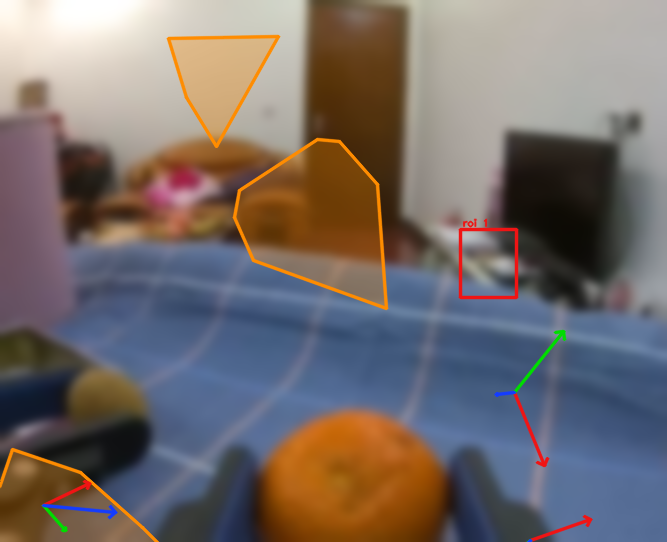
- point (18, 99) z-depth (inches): 151
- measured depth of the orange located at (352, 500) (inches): 4
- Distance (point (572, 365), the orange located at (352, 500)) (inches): 10
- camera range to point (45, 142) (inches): 17
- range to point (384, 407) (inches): 13
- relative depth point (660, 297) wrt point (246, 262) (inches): 33
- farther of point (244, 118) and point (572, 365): point (244, 118)
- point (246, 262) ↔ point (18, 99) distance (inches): 184
